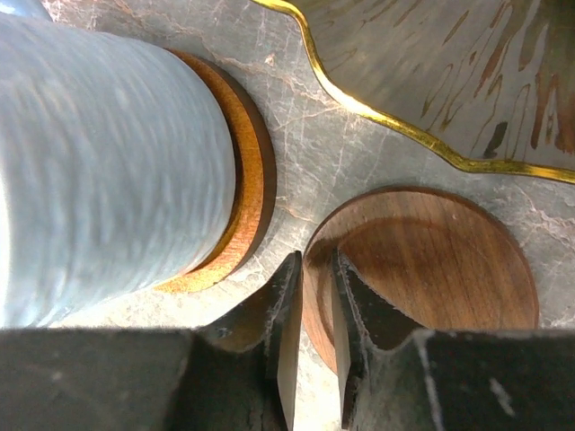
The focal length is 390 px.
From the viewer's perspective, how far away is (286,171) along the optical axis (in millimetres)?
162

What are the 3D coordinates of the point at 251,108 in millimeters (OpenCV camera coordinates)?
(-14, -43, 158)

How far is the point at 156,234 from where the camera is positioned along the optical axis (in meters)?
0.12

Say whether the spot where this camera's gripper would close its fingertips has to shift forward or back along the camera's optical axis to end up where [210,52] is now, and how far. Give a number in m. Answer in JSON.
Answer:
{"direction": "forward", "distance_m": 0.019}

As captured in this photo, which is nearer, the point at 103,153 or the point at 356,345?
the point at 356,345

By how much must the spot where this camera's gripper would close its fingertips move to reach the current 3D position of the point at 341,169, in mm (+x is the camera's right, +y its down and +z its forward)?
(10, -35, 3)

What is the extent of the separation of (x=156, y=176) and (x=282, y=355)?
7.0 centimetres

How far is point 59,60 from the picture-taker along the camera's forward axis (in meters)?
0.11

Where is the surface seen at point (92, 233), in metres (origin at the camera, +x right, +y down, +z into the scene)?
(-0.050, 0.004, 0.103)

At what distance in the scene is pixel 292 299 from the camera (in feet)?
0.33

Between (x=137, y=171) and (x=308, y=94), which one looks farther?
(x=308, y=94)

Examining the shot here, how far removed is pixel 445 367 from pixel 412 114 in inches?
3.36

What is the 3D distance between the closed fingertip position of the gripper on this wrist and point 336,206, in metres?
0.02

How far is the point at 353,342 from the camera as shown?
0.07 meters

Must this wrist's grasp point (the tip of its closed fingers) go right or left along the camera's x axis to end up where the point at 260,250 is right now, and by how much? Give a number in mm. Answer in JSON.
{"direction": "left", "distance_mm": 23}

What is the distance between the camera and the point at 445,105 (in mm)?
103

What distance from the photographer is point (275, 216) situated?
16.8cm

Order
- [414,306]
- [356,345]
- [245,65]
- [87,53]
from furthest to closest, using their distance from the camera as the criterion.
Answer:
[245,65], [414,306], [87,53], [356,345]

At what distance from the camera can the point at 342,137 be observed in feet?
0.49

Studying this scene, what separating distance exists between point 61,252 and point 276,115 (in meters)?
0.09

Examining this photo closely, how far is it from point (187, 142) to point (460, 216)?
0.10m

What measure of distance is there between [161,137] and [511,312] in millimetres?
128

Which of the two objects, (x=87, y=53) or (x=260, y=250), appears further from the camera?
(x=260, y=250)

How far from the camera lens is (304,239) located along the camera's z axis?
164 millimetres

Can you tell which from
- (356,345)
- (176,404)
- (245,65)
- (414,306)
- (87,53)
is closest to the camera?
(176,404)

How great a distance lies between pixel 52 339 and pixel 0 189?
0.06 m

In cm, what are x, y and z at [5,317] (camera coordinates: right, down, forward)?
(-6.6, 2.4, 9.7)
